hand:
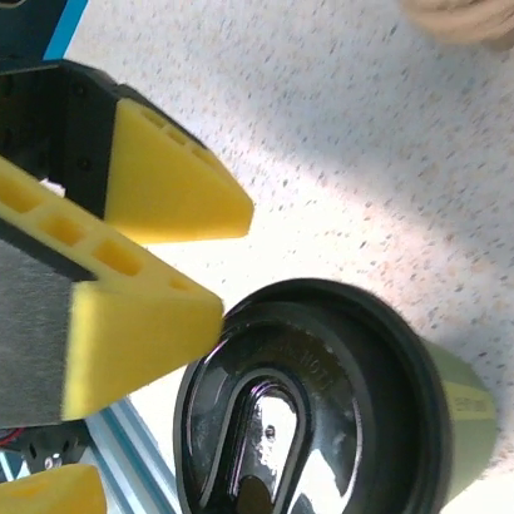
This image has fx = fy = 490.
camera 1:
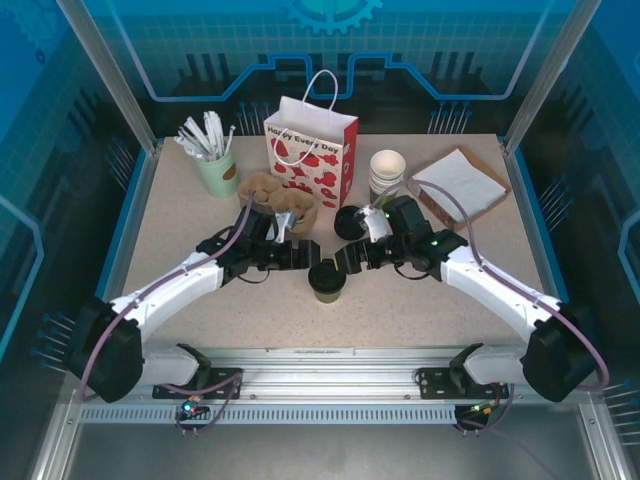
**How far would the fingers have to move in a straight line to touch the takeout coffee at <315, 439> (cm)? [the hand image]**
2.6

